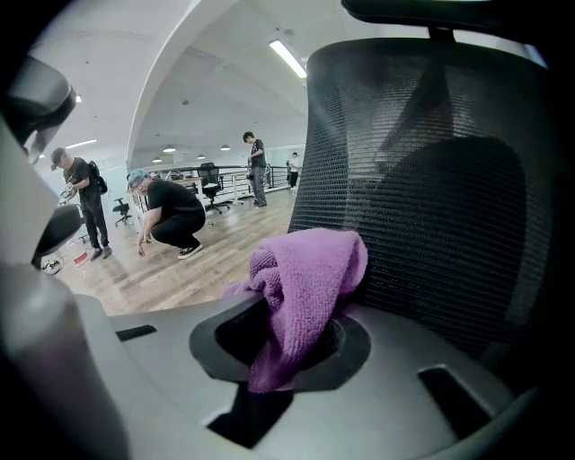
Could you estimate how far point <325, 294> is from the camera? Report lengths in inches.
I'd say 2.7 inches.

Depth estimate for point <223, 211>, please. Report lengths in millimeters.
The camera is 2805 millimeters from point <223, 211>.

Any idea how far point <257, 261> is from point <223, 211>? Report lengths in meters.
Around 3.026 meters.

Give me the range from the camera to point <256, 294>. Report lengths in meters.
0.084 meters or so.

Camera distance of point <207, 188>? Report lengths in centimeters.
Somewhere near 259.9 centimeters.

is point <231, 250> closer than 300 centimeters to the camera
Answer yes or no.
Yes.

